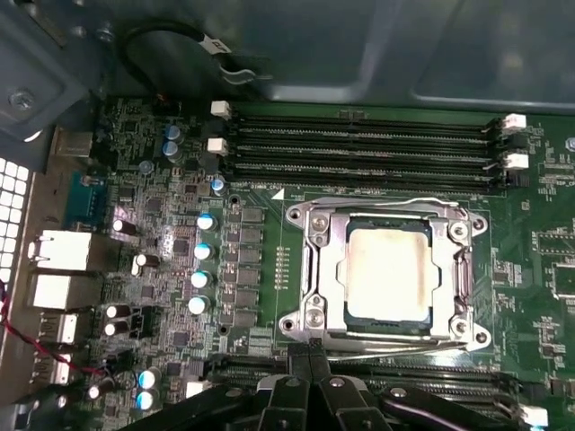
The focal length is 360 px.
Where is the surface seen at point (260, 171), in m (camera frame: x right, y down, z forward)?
(-0.013, -0.025, 0.186)

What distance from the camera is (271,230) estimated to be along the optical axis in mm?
184

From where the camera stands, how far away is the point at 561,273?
0.581 ft

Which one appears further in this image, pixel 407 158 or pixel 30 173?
pixel 407 158

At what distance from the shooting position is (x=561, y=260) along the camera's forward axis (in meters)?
0.178

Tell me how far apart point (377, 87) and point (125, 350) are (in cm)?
18.2

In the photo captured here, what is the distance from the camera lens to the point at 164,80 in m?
0.182

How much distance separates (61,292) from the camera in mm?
154

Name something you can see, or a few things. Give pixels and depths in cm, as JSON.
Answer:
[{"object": "closed cpu cover", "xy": [327, 269], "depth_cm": 17.4}]

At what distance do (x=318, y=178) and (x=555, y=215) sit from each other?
0.407ft

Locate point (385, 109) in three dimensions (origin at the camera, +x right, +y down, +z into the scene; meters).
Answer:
(0.054, -0.059, 0.193)

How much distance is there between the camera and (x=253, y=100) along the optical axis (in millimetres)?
198

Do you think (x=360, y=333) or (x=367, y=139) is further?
(x=367, y=139)

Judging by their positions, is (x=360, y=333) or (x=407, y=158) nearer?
(x=360, y=333)

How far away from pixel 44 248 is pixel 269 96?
0.436 feet

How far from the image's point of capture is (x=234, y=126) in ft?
0.594

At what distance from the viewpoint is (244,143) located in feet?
0.619

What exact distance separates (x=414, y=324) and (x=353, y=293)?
3.3cm
